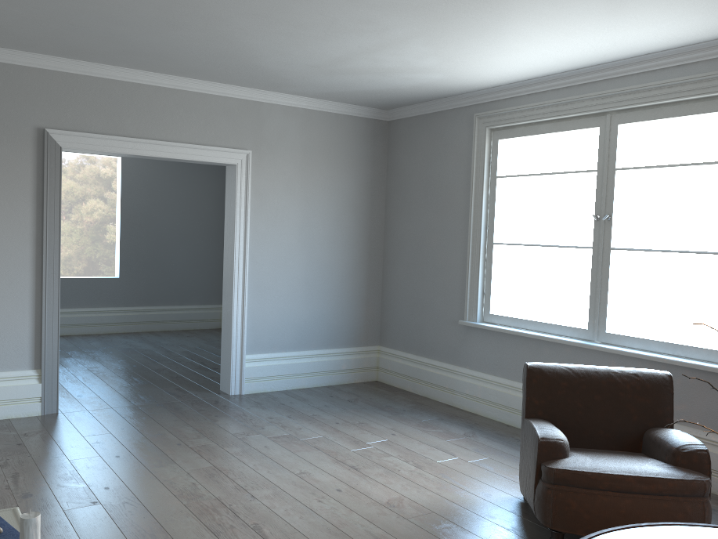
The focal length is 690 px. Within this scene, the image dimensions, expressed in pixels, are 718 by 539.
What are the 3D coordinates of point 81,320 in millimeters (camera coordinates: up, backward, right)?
(-682, -9308, -3742)

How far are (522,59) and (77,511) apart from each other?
3945mm

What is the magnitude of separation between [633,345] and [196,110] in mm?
3939

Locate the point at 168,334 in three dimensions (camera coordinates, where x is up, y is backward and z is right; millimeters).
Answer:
(-905, -9677, -2666)

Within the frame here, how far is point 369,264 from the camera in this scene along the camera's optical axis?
703cm

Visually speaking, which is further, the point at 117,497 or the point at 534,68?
the point at 534,68

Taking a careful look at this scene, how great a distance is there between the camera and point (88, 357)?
7.73 metres

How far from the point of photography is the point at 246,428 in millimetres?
5219

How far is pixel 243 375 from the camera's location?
247 inches

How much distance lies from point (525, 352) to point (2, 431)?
155 inches

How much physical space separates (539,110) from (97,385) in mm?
4574

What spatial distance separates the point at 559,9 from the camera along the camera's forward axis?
3.76 m

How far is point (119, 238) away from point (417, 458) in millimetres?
6397

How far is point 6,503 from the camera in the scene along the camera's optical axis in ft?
11.9

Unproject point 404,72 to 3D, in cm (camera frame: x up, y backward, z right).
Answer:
(150, -532, 35)

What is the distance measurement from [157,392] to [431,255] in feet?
9.19

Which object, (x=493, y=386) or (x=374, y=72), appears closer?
(x=374, y=72)

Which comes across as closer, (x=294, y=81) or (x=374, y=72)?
(x=374, y=72)

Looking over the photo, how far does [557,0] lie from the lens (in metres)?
3.63

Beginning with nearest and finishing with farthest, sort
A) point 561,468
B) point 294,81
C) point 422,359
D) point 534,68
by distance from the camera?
point 561,468
point 534,68
point 294,81
point 422,359

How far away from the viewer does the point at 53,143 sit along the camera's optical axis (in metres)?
5.28

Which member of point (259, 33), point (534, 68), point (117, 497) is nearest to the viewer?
point (117, 497)

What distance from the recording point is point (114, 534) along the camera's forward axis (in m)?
3.32
